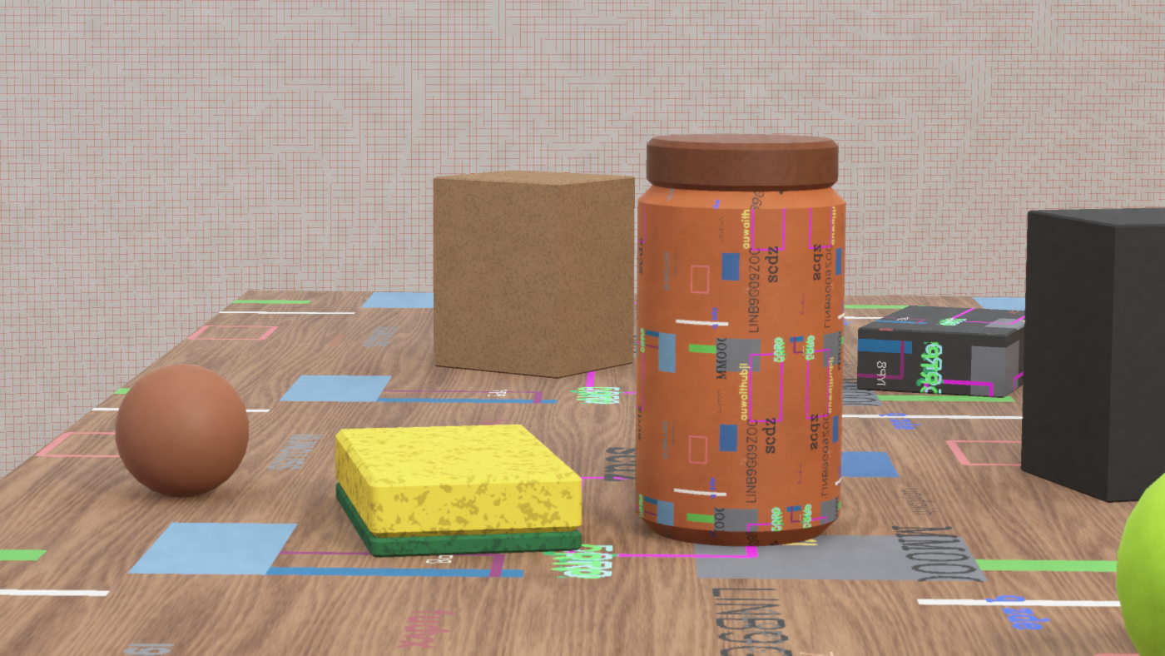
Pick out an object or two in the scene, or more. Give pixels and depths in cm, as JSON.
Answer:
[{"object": "box", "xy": [943, 351], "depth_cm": 118.4}, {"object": "sponge", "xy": [456, 491], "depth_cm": 83.8}]

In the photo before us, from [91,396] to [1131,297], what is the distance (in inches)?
133.28

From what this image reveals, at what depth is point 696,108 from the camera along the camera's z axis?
4.382 m

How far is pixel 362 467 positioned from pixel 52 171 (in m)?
3.352

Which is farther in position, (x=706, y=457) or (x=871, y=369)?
(x=871, y=369)

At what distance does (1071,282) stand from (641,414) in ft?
0.591

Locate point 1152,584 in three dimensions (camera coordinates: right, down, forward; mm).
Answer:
(135, 61, 641)

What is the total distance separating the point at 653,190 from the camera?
0.863 m

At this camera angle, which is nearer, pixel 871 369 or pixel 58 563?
pixel 58 563

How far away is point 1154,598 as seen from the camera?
2.102ft

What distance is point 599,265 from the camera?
1249 millimetres

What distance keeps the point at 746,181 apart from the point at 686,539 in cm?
11.6

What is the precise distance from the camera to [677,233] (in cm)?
84.7

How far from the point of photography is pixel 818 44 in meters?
4.424

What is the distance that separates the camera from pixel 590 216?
123.9cm

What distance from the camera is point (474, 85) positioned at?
14.040 ft

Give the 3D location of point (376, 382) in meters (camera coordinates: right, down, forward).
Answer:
(-0.092, 0.024, 1.213)

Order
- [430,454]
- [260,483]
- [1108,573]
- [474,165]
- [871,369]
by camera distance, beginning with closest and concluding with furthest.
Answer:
[1108,573], [430,454], [260,483], [871,369], [474,165]
